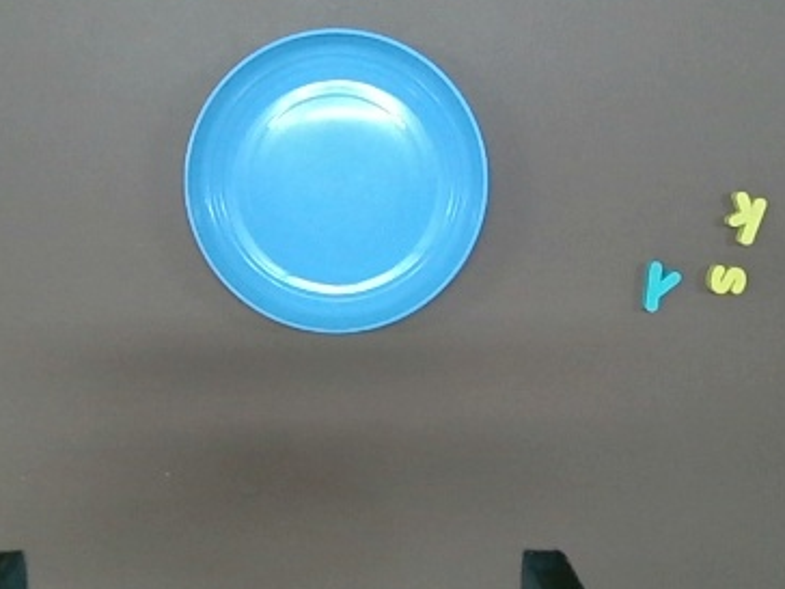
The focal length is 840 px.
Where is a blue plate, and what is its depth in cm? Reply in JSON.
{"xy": [335, 162], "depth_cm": 55.9}
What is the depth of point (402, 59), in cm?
53.9
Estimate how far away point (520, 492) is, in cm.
59.6
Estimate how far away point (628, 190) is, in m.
0.570
